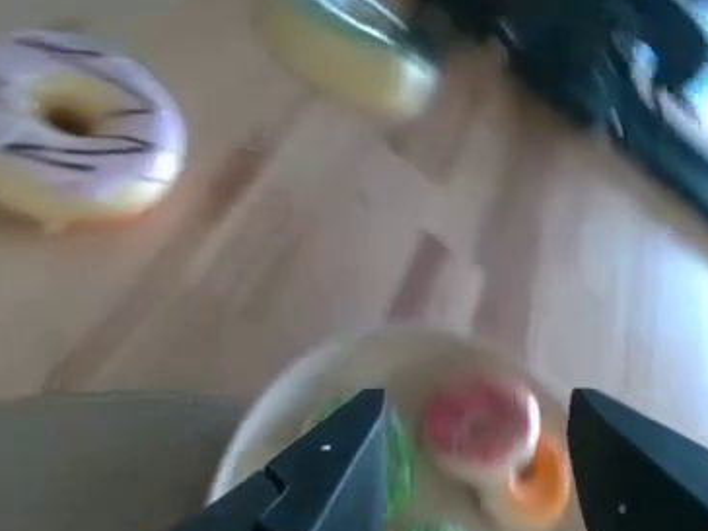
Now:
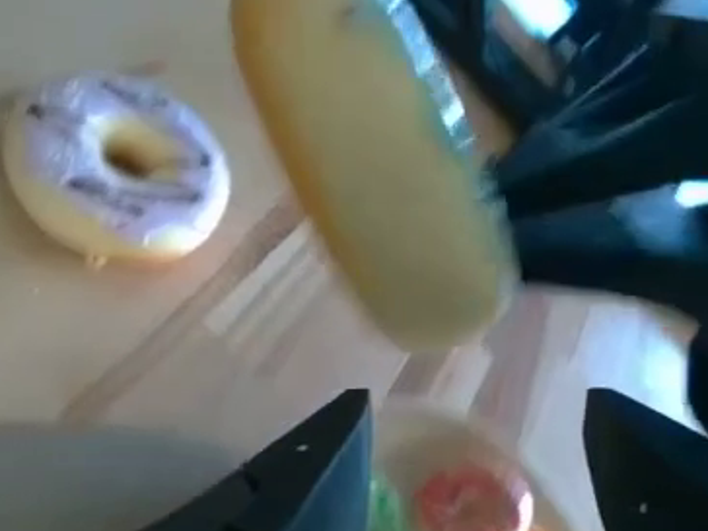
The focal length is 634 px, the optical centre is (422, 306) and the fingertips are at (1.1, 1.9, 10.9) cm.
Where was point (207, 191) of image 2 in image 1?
[159, 139]
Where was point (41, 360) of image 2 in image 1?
[19, 331]
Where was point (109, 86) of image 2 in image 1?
[32, 44]
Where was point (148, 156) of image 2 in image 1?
[88, 111]
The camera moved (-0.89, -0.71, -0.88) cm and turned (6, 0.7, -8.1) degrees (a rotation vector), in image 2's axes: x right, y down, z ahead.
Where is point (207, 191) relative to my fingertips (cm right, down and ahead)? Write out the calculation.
Match in image 1: (159, 139)
Lens distortion: small
Without the rotation = (159, 139) rotated by (-6, -0.7, 8.1) degrees = (178, 173)
Disparity in x = 178 - 207 = -29 px
Pixels from centre = 178 - 422 = -244 px
Depth = (focal length · move right - pixels from centre · move ahead) / disparity = (634 · (-0.89) - (-244) · (-0.88)) / (-29) = (-564.26 - 214.72) / (-29) = -778.98 / (-29) = 26.9 cm
Right of the camera = (x - centre x) · depth / focal length = (207 - 422) · 26.9 / 634 = -9.1 cm
Down from the camera = (y - centre y) · depth / focal length = (191 - 306) · 26.9 / 634 = -4.9 cm
Offset = (right, down, depth) - fingertips = (-9.1, -4.9, 26.9) - (1.1, 1.9, 10.9) = (-10.2, -6.8, 16.0) cm
Would closing now pinch that exact spot? no
